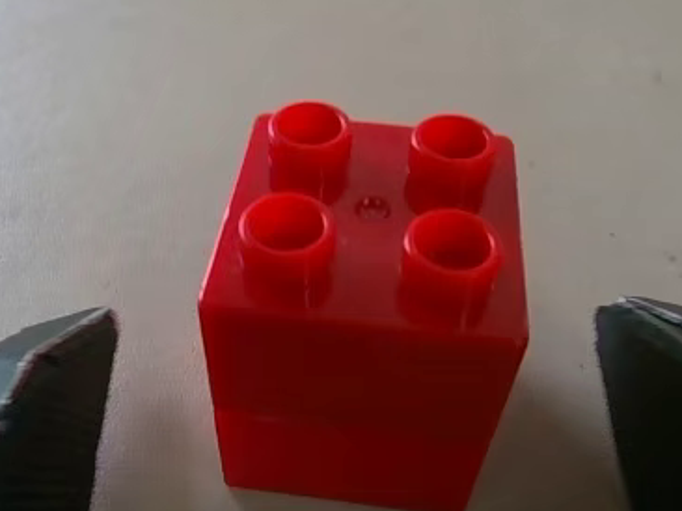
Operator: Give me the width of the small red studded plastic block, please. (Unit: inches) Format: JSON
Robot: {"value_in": 1.2}
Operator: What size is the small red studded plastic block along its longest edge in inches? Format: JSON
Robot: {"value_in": 1.8}
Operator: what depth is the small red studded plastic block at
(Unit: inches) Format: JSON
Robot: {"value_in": 2.8}
